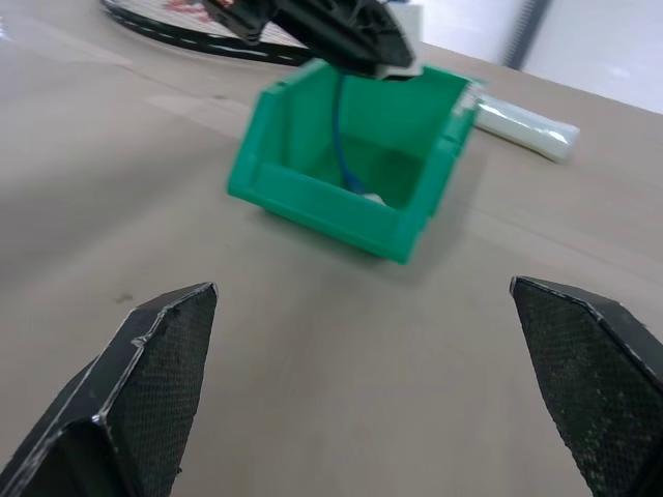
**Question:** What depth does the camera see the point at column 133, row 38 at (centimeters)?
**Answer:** 46.8 cm

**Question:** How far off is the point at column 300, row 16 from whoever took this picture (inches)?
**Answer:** 7.7 in

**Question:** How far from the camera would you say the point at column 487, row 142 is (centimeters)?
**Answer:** 41.1 cm

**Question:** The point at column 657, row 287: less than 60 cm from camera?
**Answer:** Yep

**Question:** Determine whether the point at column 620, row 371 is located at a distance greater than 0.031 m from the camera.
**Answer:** Yep

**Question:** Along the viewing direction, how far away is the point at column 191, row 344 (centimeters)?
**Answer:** 8.4 cm

